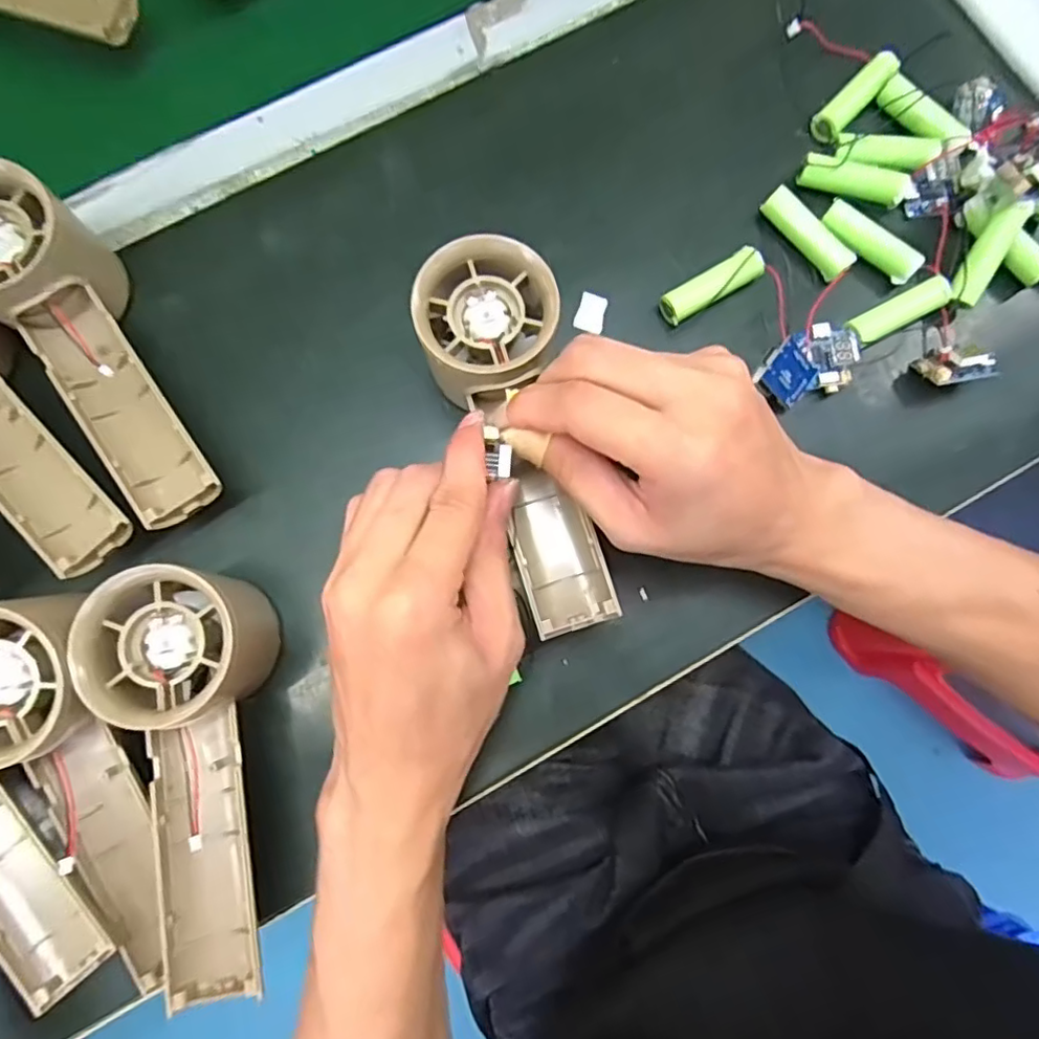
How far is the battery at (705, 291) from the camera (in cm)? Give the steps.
Edge pixels: (661, 316), (762, 256)
Physical size ≈ 5.5 cm
Apparent size = √((762 − 661)² + (316 − 256)²) = 117 px
Focal length ≈ 630 px
Depth = focal length × physical size ÷ apparent size = 630 × 5.5 ÷ 117 = 29.6 cm
